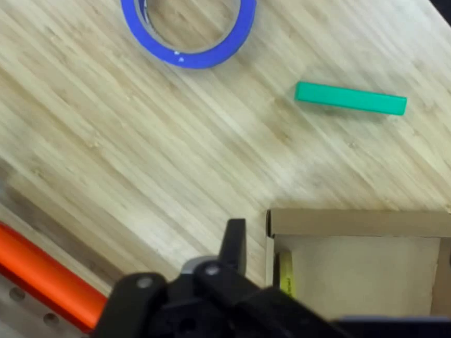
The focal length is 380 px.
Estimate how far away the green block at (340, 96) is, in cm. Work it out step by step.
Actual size ≈ 9.2 cm
Edge pixels: (295, 90), (405, 106)
Apparent size = √((405 − 295)² + (106 − 90)²) = 111 px
Depth = focal length × actual size / apparent size = 380 × 9.2 / 111 = 31.5 cm
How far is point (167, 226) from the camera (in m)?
0.363
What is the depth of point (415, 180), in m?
0.361
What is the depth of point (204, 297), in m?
0.110
